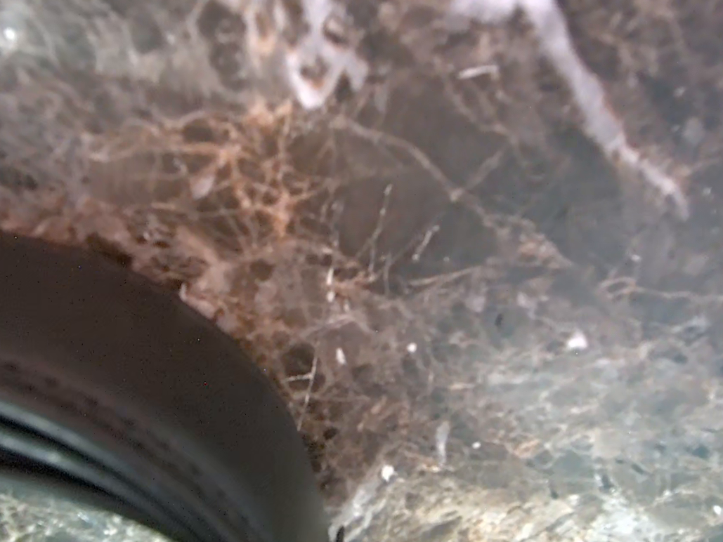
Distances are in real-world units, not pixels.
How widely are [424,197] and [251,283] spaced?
0.104ft

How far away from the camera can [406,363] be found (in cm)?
9.2

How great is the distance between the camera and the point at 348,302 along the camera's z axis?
8.5cm

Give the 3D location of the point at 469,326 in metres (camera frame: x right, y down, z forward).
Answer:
(0.019, 0.010, 0.091)

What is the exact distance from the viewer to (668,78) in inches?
3.16

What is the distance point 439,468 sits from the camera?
4.12 inches

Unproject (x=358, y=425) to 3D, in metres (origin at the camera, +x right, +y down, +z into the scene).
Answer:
(-0.001, 0.030, 0.096)

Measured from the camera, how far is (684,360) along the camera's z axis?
0.10 m

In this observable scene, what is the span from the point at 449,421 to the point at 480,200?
43 mm

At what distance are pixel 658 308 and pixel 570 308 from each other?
0.66 inches

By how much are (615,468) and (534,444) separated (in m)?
0.02

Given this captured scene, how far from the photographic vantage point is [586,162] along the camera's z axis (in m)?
0.08

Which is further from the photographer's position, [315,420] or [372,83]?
[315,420]

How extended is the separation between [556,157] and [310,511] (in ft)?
0.22

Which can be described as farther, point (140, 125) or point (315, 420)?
point (315, 420)

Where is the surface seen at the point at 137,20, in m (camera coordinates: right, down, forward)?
(-0.031, -0.032, 0.062)

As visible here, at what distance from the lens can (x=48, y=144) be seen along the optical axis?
65 millimetres

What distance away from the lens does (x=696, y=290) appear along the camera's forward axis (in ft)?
0.32

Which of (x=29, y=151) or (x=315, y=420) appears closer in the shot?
(x=29, y=151)

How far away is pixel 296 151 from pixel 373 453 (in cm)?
6.1

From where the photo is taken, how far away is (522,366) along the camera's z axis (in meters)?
0.10
